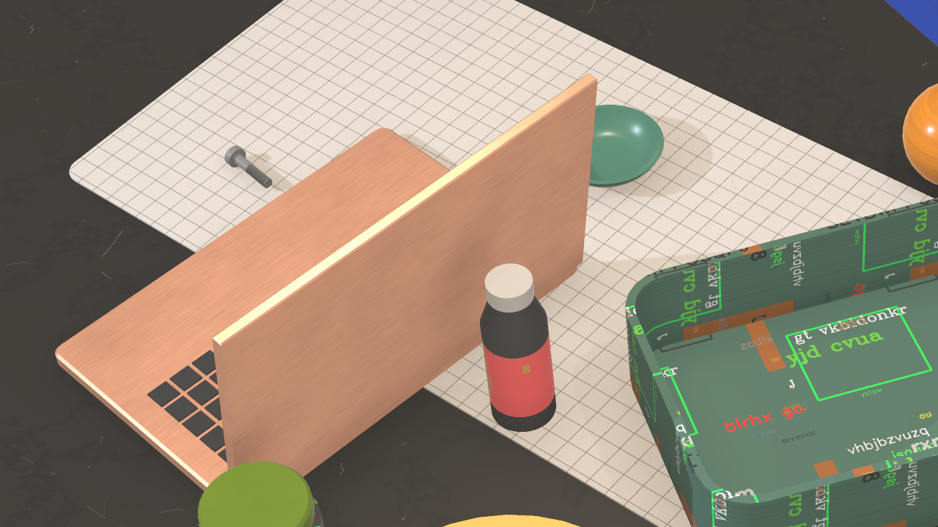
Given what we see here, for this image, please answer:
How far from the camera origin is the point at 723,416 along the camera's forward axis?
1.57 m

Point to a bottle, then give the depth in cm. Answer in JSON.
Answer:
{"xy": [516, 350], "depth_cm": 152.3}

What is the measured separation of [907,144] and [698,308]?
206 millimetres

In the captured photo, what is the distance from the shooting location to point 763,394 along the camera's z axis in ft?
5.18

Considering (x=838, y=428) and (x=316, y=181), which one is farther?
(x=316, y=181)

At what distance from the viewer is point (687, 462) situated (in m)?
1.47

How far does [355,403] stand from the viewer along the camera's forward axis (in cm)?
155.6

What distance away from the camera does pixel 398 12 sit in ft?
6.20

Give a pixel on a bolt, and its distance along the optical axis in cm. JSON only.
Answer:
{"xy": [240, 160], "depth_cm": 177.1}

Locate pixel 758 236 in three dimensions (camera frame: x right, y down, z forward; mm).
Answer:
(201, -19, 1682)

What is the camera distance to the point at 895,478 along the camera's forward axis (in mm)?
1450

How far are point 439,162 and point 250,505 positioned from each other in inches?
16.15

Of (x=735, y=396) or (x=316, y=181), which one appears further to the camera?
(x=316, y=181)

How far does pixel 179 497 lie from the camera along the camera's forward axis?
61.79 inches

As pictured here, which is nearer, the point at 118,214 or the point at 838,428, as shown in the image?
the point at 838,428

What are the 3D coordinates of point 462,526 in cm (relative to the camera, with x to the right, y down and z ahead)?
(-0.4, 16.3, 150.4)

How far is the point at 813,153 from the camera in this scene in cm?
173.5

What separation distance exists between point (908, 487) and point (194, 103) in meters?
0.66

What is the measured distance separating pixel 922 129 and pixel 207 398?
521 millimetres
